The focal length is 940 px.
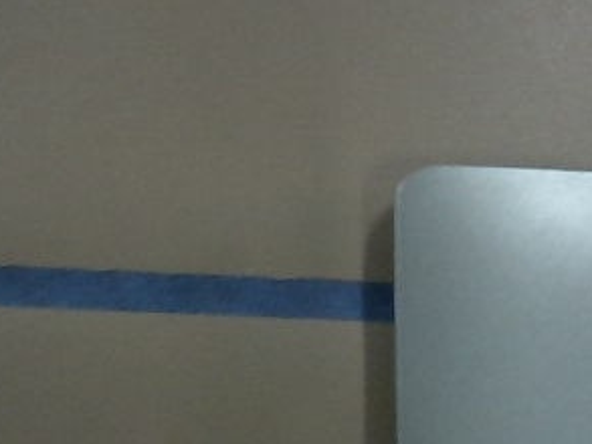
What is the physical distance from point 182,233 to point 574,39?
114 mm

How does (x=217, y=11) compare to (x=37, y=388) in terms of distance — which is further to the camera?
(x=217, y=11)

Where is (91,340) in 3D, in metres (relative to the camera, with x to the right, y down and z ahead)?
(-0.048, 0.028, 0.221)

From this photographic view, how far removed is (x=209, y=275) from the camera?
0.742ft

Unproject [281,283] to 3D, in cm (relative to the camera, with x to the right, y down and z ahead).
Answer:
(-0.3, 1.5, 22.6)

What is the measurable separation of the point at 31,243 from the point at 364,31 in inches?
3.93

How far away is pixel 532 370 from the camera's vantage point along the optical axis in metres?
0.216

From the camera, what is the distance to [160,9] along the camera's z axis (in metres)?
0.246

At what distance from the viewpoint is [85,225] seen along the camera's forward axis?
22.9cm

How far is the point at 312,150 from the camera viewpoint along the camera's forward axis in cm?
23.7

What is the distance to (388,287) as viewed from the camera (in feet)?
0.747

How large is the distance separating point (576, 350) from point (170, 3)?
0.133 meters

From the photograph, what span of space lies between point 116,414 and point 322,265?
60mm

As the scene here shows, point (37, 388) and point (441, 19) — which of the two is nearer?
point (37, 388)

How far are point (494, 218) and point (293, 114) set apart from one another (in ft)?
0.185

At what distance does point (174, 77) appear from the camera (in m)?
0.240

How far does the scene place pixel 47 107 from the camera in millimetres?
237

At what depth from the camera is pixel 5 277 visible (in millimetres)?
224

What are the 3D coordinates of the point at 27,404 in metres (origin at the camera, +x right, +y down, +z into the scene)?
(-0.062, 0.042, 0.216)

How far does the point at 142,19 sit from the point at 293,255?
0.239 ft
